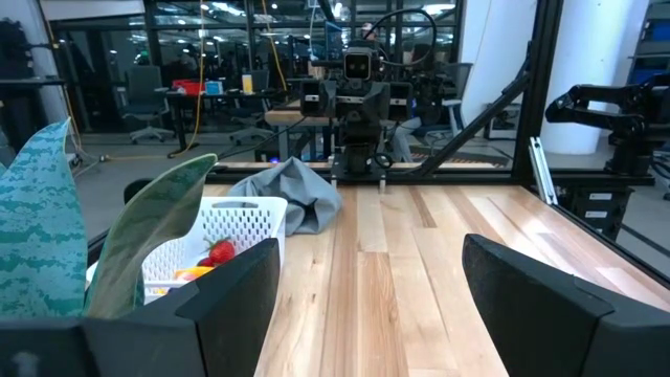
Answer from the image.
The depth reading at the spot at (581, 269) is 43.7 cm.
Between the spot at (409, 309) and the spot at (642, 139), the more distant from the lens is the spot at (642, 139).
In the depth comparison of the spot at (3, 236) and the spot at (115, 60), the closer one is the spot at (3, 236).
